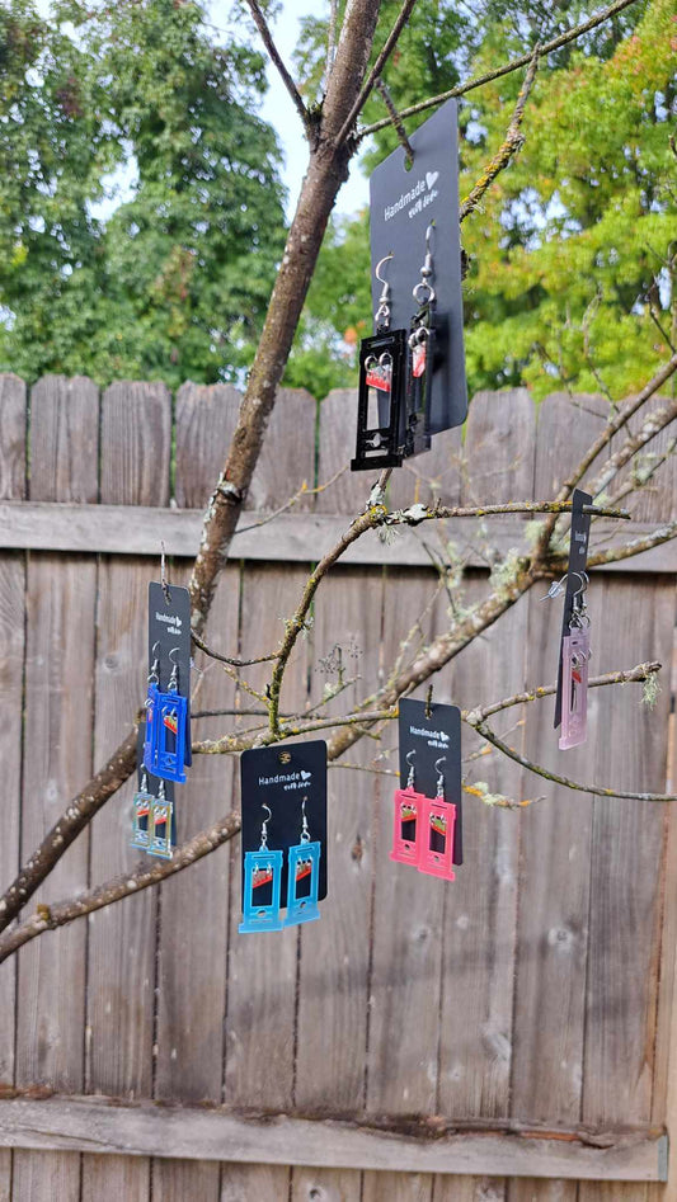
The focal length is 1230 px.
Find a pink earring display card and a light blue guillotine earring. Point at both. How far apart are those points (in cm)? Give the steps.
Pink earring display card: at (428, 766), depth ≈ 62.9 cm
Light blue guillotine earring: at (259, 882), depth ≈ 60.9 cm
Difference in the image plane ≈ 10.1 cm
Depth difference = 62.9 - 60.9 = 2.0 cm
Distance = √(difference in the image plane² + depth difference²) = √(10.1² + 2.0²) = 10.3 cm
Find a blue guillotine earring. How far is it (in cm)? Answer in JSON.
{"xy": [170, 730], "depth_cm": 64.7}
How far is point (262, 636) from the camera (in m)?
0.97
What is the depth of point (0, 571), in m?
0.97
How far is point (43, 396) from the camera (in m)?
0.95
